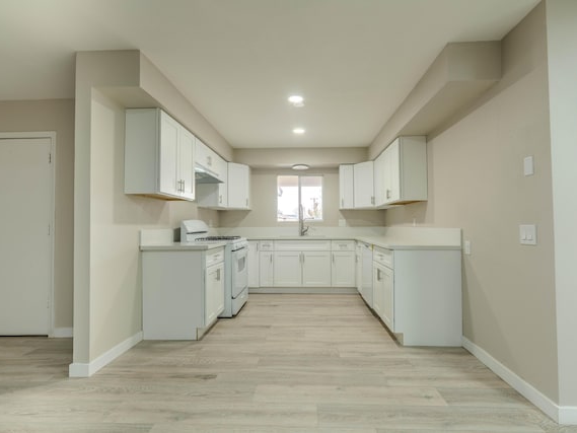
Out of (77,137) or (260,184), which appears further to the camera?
(260,184)

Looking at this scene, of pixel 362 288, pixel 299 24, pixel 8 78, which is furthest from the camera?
pixel 362 288

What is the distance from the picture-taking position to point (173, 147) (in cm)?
309

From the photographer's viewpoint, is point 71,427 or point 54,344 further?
point 54,344

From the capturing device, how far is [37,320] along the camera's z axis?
10.9ft

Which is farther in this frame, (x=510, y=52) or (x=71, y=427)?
(x=510, y=52)

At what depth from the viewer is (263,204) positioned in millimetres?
5901

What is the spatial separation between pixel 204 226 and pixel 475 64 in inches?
140

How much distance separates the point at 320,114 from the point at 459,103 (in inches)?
60.2

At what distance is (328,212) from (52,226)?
13.3ft

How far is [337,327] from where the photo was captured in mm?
3446

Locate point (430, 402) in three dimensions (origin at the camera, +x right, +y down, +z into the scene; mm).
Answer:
(895, 1167, 1948)

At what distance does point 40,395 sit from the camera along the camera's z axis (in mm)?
2134

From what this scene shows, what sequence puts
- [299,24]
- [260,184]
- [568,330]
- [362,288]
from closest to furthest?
[568,330]
[299,24]
[362,288]
[260,184]

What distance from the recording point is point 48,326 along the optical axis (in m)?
3.33

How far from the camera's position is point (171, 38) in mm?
2246

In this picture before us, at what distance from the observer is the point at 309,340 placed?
3.06m

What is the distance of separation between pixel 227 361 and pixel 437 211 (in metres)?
2.54

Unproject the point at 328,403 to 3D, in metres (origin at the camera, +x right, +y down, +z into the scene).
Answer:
(0.25, 1.17, 1.96)

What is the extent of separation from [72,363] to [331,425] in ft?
6.64

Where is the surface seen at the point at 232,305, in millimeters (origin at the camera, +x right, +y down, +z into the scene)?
(-673, 1087, 3850)

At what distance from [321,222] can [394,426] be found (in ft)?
13.9

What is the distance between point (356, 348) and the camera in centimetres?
283
